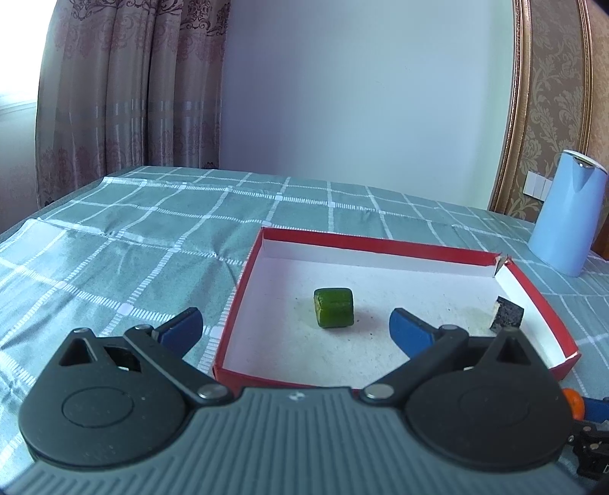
the red cardboard tray @ x=381, y=244 depth estimate - 308 millimetres
sensor-to-spot at x=190, y=438 distance - 43 millimetres
the spot at x=442, y=120 camera range - 918 millimetres
